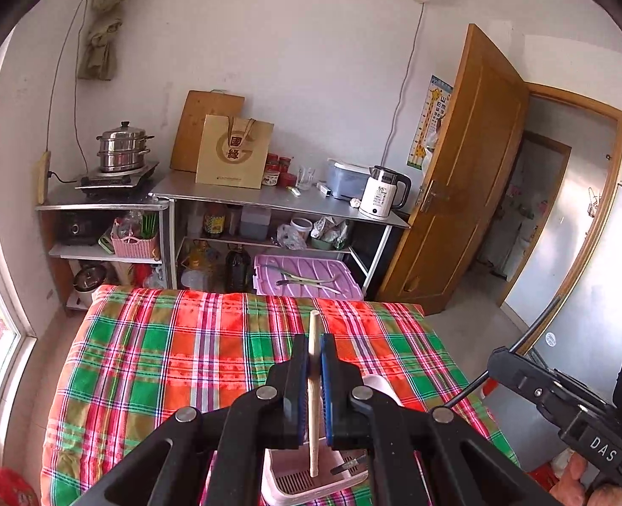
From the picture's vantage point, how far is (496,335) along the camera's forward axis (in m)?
1.878

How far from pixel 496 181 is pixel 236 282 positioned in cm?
181.8

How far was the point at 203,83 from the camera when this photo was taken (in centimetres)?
107.6

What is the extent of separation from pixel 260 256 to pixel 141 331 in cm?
106.2

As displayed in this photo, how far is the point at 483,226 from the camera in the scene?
1574 millimetres

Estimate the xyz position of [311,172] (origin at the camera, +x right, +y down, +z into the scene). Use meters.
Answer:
(0.001, -0.433, 1.358)

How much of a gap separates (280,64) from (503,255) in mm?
3825

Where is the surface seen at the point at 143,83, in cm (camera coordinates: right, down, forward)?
(-89.2, -92.9, 95.3)

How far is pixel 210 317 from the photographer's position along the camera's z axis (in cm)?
45.2

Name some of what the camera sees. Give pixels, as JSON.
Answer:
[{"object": "pale wooden chopstick", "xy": [313, 384]}, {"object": "pink slotted plastic holder", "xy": [294, 486]}]

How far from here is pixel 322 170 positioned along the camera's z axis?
1.485 metres

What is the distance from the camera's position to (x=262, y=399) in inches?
2.83

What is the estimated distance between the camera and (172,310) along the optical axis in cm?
43.9

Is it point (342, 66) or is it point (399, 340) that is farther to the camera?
point (342, 66)

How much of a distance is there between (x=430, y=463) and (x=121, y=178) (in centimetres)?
120.2

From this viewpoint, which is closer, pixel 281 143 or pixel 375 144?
pixel 281 143

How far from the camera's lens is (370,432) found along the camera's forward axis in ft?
0.201

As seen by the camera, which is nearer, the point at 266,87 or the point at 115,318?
the point at 115,318
